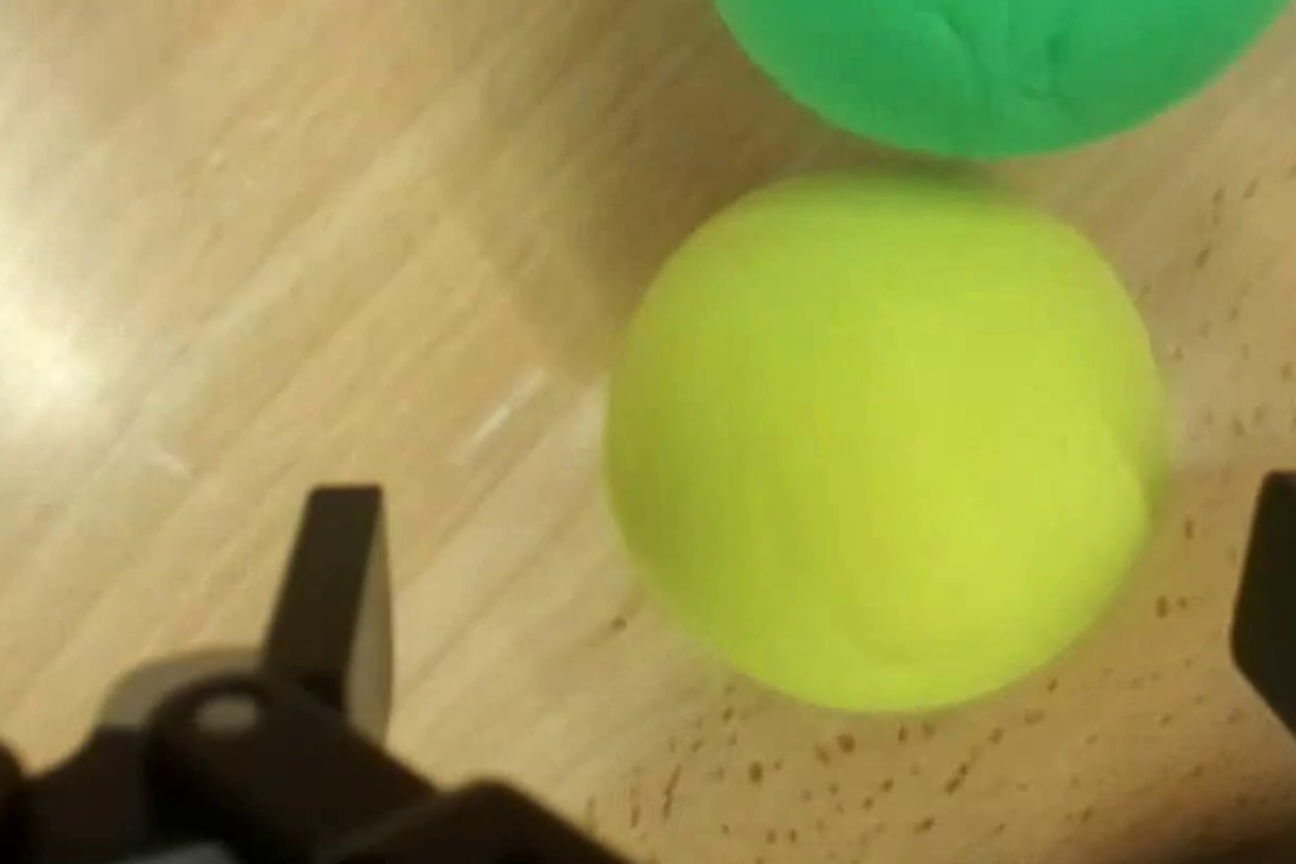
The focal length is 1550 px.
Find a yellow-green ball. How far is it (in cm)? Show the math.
Pixel: (890, 405)
Opposite edges: (606, 443), (1165, 443)
Size in the image = 1165 − 606 = 559 px
Actual size ≈ 5.6 cm
Distance = focal length × actual size ÷ size in the image = 1550 × 5.6 ÷ 559 = 15.5 cm
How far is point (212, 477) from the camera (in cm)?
20.4
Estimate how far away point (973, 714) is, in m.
0.221
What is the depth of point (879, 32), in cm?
13.2
